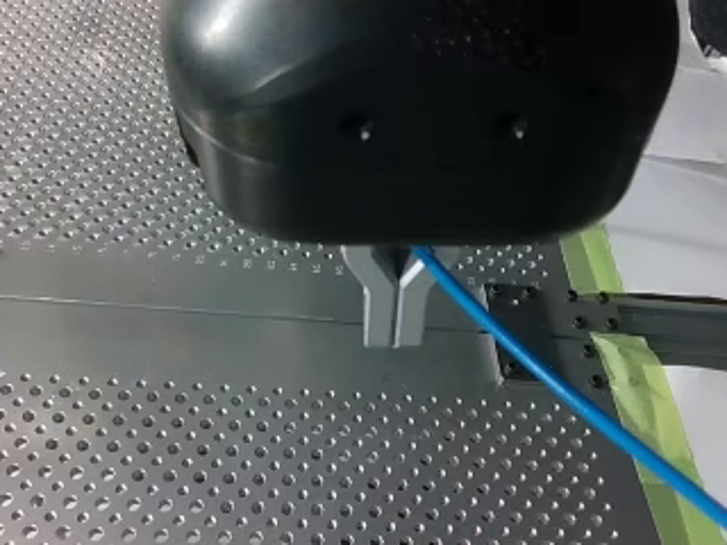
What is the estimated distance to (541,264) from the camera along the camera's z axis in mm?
648

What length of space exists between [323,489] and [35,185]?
0.372 meters

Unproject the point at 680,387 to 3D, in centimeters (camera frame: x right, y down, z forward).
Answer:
(26.5, 9.6, 58.6)

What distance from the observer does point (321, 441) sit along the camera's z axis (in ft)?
1.620

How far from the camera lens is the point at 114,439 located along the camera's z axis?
0.468m

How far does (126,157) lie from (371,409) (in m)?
0.337

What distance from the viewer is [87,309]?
1.745 ft

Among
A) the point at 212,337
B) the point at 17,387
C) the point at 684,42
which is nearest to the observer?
the point at 17,387

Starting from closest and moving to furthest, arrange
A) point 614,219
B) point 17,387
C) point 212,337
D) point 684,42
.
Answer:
point 17,387 < point 212,337 < point 614,219 < point 684,42

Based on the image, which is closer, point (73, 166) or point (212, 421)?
point (212, 421)

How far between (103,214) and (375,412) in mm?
294

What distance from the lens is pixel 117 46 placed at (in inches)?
29.68

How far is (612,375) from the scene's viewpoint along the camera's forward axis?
58.1cm

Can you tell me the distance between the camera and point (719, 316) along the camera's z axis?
651 millimetres

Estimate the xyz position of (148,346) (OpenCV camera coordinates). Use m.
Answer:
(-0.163, 0.056, 0.520)

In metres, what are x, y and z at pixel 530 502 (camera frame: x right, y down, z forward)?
(0.120, 0.166, 0.496)

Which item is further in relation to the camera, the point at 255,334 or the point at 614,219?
the point at 614,219

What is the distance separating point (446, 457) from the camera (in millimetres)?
504

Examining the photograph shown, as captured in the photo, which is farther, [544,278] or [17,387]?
[544,278]

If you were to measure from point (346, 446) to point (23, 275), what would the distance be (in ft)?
0.948

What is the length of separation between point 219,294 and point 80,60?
34.3 centimetres

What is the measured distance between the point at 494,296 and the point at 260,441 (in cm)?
24.4

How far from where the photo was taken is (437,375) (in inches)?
21.57
